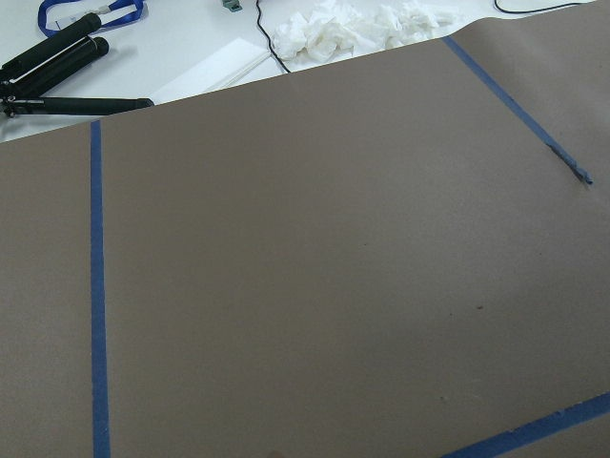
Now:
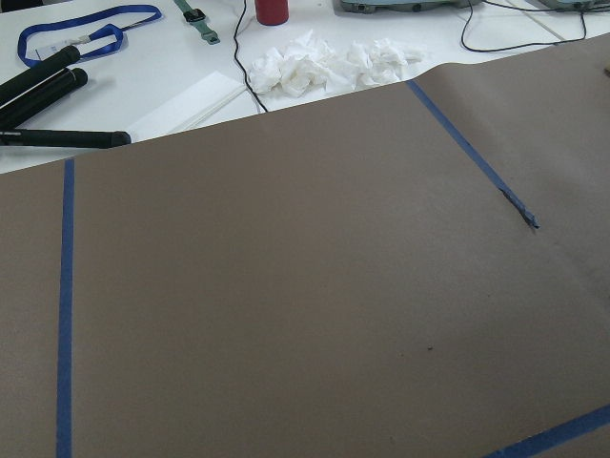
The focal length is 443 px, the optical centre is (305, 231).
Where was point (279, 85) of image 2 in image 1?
[305, 50]
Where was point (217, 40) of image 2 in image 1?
[239, 7]
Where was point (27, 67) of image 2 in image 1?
[47, 37]
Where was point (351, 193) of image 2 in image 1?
[388, 150]
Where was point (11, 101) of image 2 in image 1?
[33, 70]
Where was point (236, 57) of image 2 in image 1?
[259, 23]
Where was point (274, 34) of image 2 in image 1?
[298, 1]
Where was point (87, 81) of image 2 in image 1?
[108, 51]
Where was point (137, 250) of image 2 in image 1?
[168, 210]
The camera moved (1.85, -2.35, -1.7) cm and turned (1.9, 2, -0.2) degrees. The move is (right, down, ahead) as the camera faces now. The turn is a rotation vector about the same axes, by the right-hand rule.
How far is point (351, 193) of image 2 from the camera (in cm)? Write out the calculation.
Same point in image 1: (388, 150)
Lens distortion: small
Without the rotation = (388, 150) rotated by (-1.9, -2, 0.2) degrees = (372, 166)
Shift in y = 166 - 193 = -27 px
Pixels from centre = 166 - 231 = -65 px
Depth = (focal length * move down - pixels from centre * move ahead) / shift = (443 * (-2.35) - (-65) * (-1.7)) / (-27) = (-1041.05 - 110.5) / (-27) = -1151.55 / (-27) = 42.6 cm
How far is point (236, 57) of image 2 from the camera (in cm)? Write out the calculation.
Same point in image 1: (259, 23)
Lens distortion: small
Without the rotation = (259, 23) rotated by (-1.9, -2, 0.2) degrees = (245, 40)
Shift in y = 40 - 57 = -17 px
Pixels from centre = 40 - 231 = -191 px
Depth = (focal length * move down - pixels from centre * move ahead) / shift = (443 * (-2.35) - (-191) * (-1.7)) / (-17) = (-1041.05 - 324.7) / (-17) = -1365.75 / (-17) = 80.3 cm
